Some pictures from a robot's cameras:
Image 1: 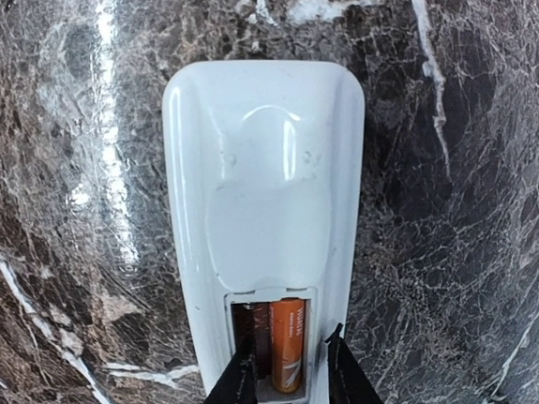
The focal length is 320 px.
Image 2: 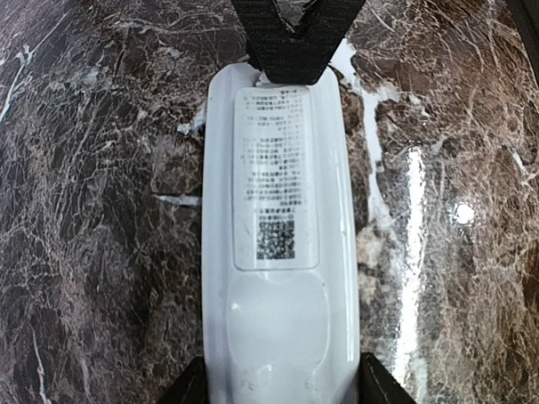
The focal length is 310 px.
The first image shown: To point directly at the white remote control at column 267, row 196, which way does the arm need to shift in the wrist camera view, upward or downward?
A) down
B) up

B

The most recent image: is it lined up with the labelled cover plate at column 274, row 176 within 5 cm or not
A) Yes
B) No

B

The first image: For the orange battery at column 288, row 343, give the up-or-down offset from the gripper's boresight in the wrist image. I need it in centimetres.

up by 1.0 cm

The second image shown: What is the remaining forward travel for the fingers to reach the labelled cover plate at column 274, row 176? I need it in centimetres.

2.0 cm

